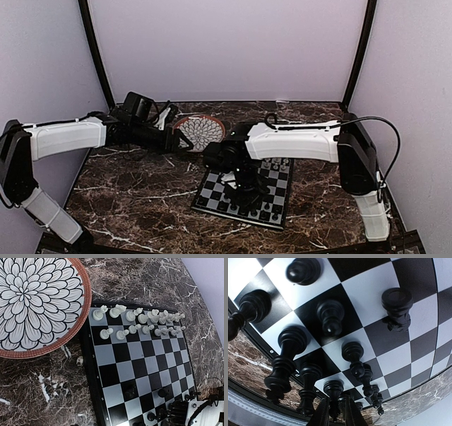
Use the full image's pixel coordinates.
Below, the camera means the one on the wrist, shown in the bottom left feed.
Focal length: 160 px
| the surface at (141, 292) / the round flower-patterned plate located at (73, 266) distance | 0.180 meters. |
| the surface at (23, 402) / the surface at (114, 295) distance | 0.253 meters. |
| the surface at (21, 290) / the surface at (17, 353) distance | 0.103 meters. |
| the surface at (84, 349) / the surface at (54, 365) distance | 0.050 meters. |
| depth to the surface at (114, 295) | 0.309 meters. |
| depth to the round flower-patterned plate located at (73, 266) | 0.239 meters. |
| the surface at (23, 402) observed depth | 0.175 meters. |
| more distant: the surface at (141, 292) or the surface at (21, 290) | The surface at (141, 292). |
